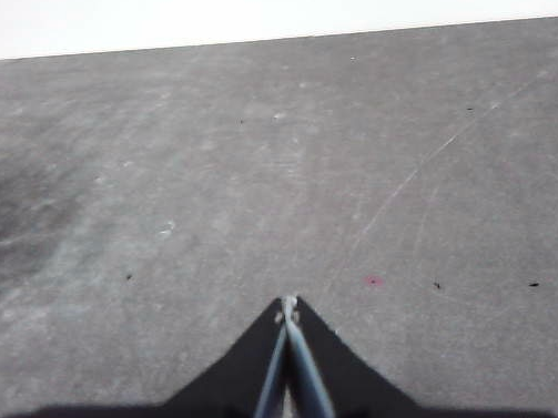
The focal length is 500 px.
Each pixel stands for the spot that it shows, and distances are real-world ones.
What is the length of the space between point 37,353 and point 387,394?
26.0 cm

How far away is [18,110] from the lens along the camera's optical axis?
0.62 meters

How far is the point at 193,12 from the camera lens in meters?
0.74

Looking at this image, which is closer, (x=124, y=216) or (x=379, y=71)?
(x=124, y=216)

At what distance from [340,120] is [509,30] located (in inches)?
12.68

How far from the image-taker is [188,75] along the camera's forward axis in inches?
25.70

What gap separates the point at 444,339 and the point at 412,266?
58 mm

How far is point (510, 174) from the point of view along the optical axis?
0.37 metres

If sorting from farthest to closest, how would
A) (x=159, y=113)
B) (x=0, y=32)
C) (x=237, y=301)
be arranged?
(x=0, y=32), (x=159, y=113), (x=237, y=301)

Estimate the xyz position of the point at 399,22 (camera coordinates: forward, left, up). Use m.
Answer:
(0.711, -0.172, 0.265)

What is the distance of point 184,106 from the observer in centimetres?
56.6

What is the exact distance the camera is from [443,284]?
0.29 meters

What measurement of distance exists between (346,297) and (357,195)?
107 millimetres

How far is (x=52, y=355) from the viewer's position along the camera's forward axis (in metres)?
0.28

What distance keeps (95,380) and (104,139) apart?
0.31m

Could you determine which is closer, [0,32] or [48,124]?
[48,124]

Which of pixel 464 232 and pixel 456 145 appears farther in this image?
pixel 456 145

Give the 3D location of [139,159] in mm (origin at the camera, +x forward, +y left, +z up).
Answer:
(472, 131, 47)

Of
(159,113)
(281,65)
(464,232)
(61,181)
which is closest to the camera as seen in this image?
(464,232)

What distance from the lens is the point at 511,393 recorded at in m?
0.23

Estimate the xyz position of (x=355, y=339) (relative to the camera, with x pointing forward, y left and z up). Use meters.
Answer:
(0.265, -0.041, -0.070)

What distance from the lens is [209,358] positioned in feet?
0.88

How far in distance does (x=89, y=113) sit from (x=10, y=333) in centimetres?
34.2
